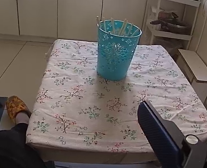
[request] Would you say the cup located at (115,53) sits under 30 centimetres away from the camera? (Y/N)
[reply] N
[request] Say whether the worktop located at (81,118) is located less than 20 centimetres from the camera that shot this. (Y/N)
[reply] N
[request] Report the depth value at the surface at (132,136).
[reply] It's roughly 39.2 centimetres from the lens.
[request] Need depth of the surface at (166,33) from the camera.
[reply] The depth is 121.3 centimetres.
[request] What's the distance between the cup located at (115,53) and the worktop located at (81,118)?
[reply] Close to 20.1 centimetres.
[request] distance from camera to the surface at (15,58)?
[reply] About 128.5 centimetres.
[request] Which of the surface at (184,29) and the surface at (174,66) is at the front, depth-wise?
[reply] That's the surface at (174,66).
